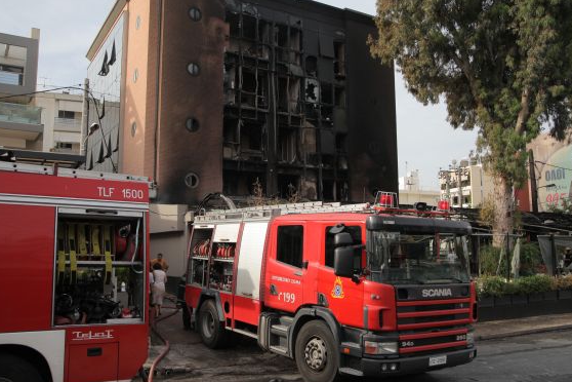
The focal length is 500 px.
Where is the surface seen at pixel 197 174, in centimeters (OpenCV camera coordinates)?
(-444, -85, 2512)

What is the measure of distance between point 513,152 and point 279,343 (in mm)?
12193

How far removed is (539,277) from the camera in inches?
644

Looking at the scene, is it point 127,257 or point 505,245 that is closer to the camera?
point 127,257

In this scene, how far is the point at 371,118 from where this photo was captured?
3208 centimetres

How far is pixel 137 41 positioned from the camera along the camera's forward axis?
2740cm

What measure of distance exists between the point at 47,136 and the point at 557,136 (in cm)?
4794

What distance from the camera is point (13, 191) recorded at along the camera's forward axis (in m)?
5.54

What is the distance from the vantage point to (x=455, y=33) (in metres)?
18.2

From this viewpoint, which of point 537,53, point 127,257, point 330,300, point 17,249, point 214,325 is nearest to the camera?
point 17,249

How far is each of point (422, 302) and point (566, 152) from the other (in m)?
55.2

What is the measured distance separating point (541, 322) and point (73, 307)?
1364 cm

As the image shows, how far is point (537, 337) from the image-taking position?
42.8ft

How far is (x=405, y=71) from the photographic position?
19.5 m

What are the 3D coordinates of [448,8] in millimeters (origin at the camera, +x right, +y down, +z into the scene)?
(5822, -6519, 17882)

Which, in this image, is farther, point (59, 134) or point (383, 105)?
point (59, 134)

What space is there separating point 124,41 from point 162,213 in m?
11.9

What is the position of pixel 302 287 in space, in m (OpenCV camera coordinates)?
(0.28, 1.57, 8.23)

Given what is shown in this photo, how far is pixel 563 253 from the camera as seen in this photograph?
18.1 metres

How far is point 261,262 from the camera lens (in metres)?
9.33

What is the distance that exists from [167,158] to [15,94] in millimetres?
13068

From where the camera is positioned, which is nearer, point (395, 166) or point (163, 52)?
point (163, 52)

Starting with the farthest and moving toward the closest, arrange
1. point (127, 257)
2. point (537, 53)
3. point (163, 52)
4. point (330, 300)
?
1. point (163, 52)
2. point (537, 53)
3. point (330, 300)
4. point (127, 257)
